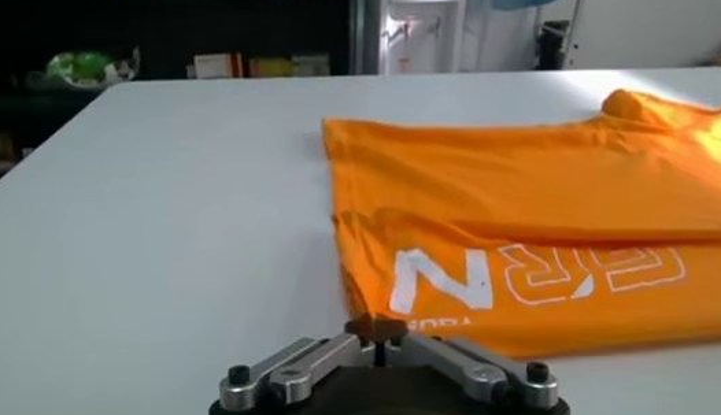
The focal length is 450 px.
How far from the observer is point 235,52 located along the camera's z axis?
1.77 m

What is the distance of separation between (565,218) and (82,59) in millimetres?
1759

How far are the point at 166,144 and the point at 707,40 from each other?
99.58 inches

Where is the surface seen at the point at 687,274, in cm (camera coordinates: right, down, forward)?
(21.1, 4.3, 29.1)

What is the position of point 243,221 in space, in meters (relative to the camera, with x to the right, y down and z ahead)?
(-0.089, 0.010, 0.339)

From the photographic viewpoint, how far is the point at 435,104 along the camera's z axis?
1.846 ft

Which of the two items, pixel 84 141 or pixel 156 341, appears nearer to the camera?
pixel 156 341

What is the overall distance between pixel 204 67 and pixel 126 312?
5.453 ft

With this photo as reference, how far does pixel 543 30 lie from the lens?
1894mm

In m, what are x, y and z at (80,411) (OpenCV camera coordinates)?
(-0.130, 0.095, 0.203)

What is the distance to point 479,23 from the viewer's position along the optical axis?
1.66 m

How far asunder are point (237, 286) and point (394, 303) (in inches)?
3.83

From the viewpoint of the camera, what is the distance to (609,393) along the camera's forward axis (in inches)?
8.47

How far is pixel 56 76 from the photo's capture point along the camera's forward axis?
154.8 centimetres

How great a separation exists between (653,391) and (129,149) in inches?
18.26

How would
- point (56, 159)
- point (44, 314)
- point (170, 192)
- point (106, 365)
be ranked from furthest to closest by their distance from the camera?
point (56, 159), point (170, 192), point (44, 314), point (106, 365)

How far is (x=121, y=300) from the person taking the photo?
10.42 inches

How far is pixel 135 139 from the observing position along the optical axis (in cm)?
47.2

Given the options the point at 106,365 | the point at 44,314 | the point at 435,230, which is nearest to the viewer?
the point at 106,365

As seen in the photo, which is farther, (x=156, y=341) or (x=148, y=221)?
(x=148, y=221)

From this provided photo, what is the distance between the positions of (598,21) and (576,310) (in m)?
2.14

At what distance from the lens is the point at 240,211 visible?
35.1 cm

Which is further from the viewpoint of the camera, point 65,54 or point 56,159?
point 65,54
